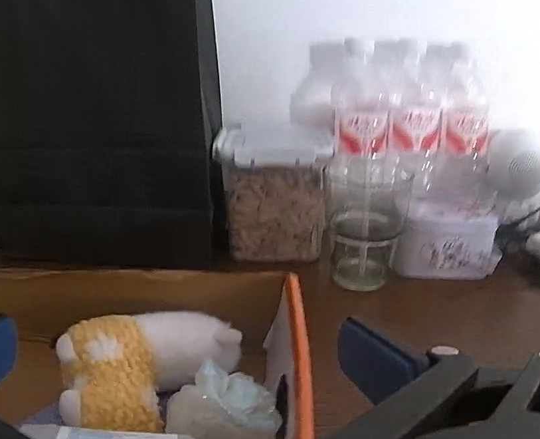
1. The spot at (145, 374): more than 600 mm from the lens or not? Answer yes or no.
no
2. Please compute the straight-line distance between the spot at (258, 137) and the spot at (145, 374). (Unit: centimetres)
29.6 cm
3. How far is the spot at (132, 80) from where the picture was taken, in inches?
17.9 in
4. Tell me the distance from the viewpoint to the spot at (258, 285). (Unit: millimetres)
354 mm
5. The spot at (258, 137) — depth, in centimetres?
50.9 cm
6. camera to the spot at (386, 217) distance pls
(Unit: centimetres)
49.5 cm
